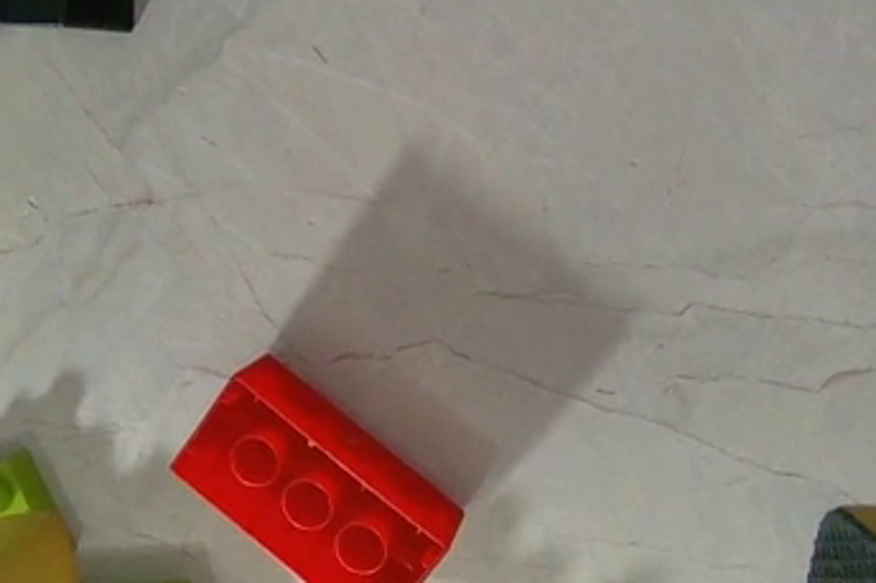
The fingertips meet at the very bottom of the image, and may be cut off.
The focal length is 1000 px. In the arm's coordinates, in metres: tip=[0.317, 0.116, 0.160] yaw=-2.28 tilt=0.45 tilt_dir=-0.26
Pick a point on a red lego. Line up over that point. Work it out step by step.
Red lego: at (278, 459)
Where the gripper would land: (571, 301)
Gap right in the image ≈ -0.067 m
Gap up in the image ≈ -0.037 m
Image right, in the arm's axes = (cos(yaw), sin(yaw)) = (cos(-2.28), sin(-2.28)) = (-0.651, -0.759)
Image up, in the arm's axes = (-sin(yaw), cos(yaw)) = (0.759, -0.651)
Move = gap right × image right + gap up × image up = -0.067 × (-0.651, -0.759) + (-0.037) × (0.759, -0.651) = (0.016, 0.075) m
Target = tip + move = (0.317, 0.116) + (0.016, 0.075) = (0.333, 0.191) m
Length of the move = √(0.016² + 0.075²) = 0.077 m
Already lined up (within 0.02 m)? 0.077 ≥ 0.02, so no
